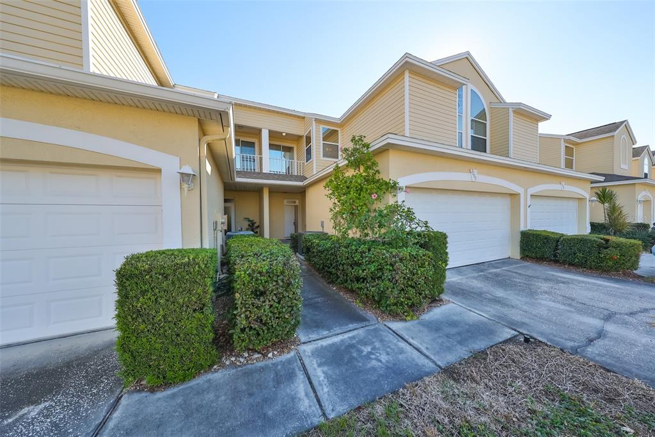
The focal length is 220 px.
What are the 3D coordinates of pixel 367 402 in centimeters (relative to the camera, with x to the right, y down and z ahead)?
(38, 173, 208)

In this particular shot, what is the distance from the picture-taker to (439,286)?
14.0 feet

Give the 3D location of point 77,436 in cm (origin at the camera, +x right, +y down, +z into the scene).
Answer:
(-200, 174, 176)

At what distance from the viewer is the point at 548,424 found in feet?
6.03

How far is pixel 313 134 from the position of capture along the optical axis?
11000 mm

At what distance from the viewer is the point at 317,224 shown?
31.2ft

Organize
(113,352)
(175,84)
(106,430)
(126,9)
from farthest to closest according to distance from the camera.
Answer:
(175,84)
(126,9)
(113,352)
(106,430)

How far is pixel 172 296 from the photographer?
2260mm

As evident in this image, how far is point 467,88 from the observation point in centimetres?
786

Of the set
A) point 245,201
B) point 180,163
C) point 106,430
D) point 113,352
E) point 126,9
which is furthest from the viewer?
point 245,201

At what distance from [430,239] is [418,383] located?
9.00 feet

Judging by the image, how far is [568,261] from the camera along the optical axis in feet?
21.9

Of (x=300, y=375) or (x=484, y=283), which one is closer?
(x=300, y=375)

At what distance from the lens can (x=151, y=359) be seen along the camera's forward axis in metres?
2.23

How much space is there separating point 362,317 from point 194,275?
8.60ft

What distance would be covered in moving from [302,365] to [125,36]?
7.63 meters

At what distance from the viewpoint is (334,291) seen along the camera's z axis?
4887 millimetres

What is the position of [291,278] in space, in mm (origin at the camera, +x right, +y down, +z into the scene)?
(-462, 778, 2869)

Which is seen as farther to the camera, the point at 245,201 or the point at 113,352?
the point at 245,201

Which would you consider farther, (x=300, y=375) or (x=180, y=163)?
(x=180, y=163)

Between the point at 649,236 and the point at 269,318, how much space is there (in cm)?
1587

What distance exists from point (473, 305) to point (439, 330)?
1385 mm

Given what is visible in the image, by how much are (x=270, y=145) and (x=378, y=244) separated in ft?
34.2
